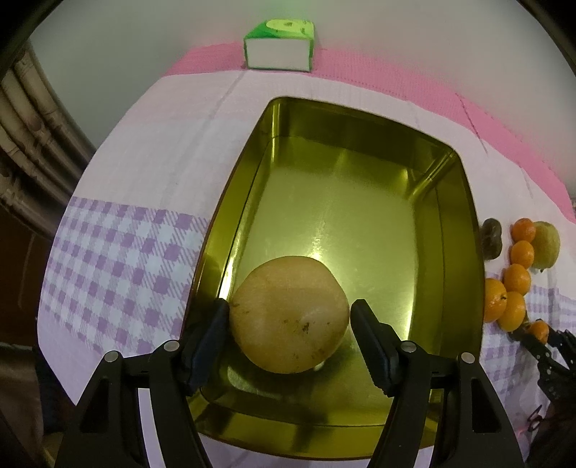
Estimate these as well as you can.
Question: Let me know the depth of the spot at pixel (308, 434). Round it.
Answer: approximately 4 inches

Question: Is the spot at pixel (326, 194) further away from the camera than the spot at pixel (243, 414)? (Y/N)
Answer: Y

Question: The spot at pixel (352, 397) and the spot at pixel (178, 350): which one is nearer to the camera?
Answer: the spot at pixel (178, 350)

